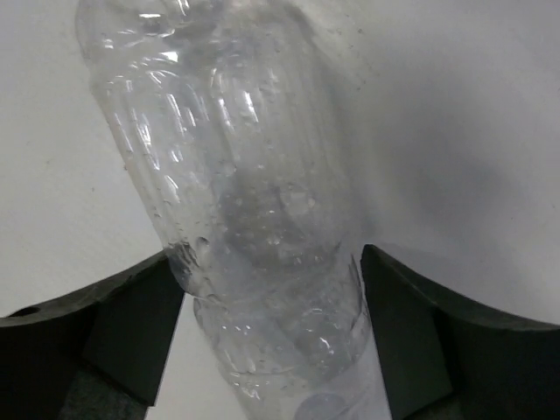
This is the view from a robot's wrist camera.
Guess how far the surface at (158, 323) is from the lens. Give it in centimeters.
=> In camera coordinates, the surface at (158, 323) has a depth of 11.4 cm.
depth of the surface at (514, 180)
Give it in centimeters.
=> The distance between the lens and the surface at (514, 180) is 13.6 cm.
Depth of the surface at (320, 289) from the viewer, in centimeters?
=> Seen from the camera, the surface at (320, 289) lies at a depth of 14.9 cm.
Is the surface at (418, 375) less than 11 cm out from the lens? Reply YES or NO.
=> YES.
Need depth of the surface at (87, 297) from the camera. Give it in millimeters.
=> The distance from the camera to the surface at (87, 297) is 86 mm.
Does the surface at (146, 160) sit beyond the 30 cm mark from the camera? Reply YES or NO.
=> NO.
